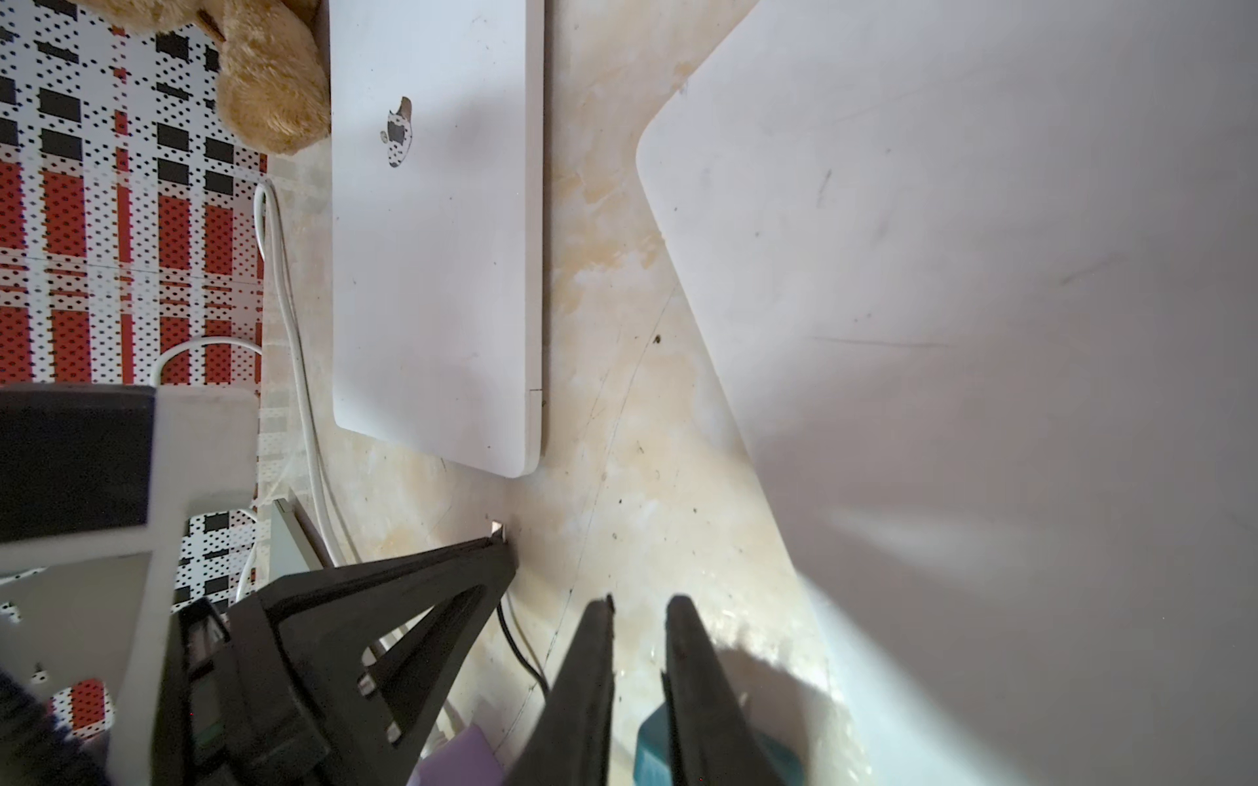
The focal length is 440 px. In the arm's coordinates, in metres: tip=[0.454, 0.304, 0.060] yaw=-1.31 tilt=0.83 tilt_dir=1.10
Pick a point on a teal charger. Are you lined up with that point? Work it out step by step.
Teal charger: at (652, 750)
Spot straight below the gripper: (735, 576)
Offset right in the picture ≈ -0.014 m
Offset up in the picture ≈ -0.041 m
Picture right, in the arm's axes = (cos(yaw), sin(yaw)) = (cos(-1.31), sin(-1.31)) = (0.258, -0.966)
Picture up, in the arm's axes = (-sin(yaw), cos(yaw)) = (0.966, 0.258)
Move = offset right * picture right + offset up * picture up = -0.014 * (0.258, -0.966) + (-0.041) * (0.966, 0.258) = (-0.043, 0.003) m
New position = tip + move = (0.454, 0.304) + (-0.043, 0.003) = (0.411, 0.307) m
Length of the move = sqrt((-0.043)^2 + 0.003^2) = 0.043 m
Lined up (within 0.02 m)? 0.043 >= 0.02, so no
